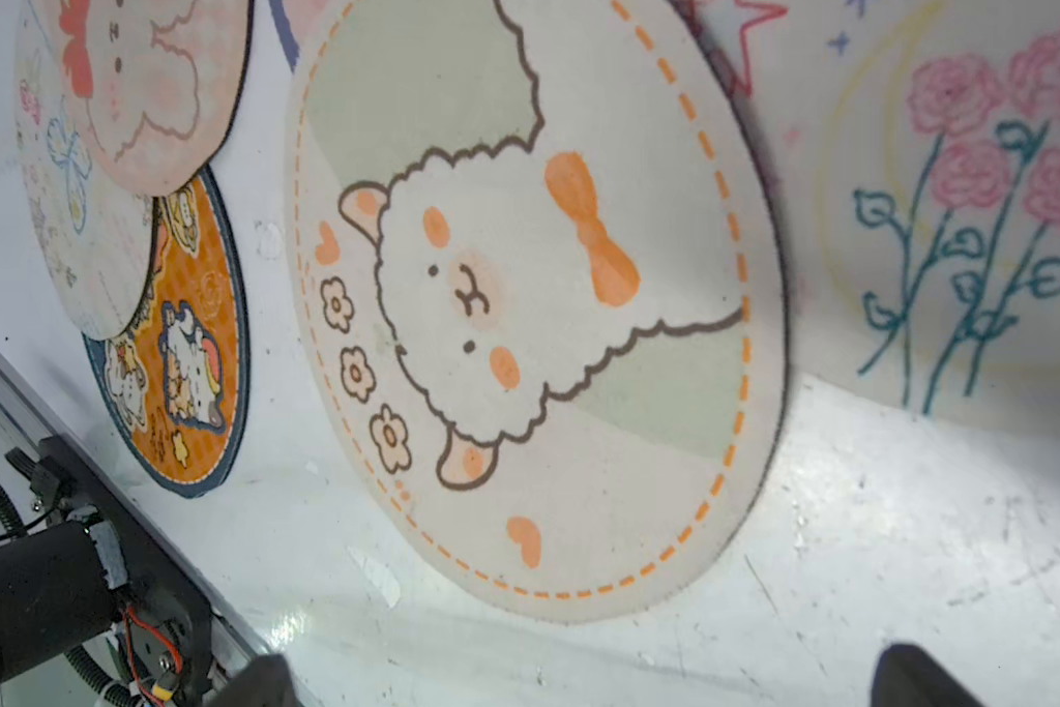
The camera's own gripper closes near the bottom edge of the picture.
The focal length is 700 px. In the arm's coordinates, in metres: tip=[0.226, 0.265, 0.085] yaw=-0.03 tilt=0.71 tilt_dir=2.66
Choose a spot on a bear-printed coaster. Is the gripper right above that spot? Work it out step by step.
Bear-printed coaster: at (538, 272)
Where the gripper would land: (787, 499)
Gap right in the image ≈ -0.067 m
Gap up in the image ≈ 0.040 m
Image right, in the arm's axes = (cos(yaw), sin(yaw)) = (cos(-0.03), sin(-0.03)) = (1.000, -0.030)
Image up, in the arm's axes = (-sin(yaw), cos(yaw)) = (0.030, 1.000)
Move = gap right × image right + gap up × image up = -0.067 × (1.000, -0.030) + 0.040 × (0.030, 1.000) = (-0.066, 0.042) m
Target = tip + move = (0.226, 0.265) + (-0.066, 0.042) = (0.160, 0.307) m
Distance to move = √((-0.066)² + 0.042²) = 0.078 m
Lined up (within 0.02 m)? 0.078 ≥ 0.02, so no
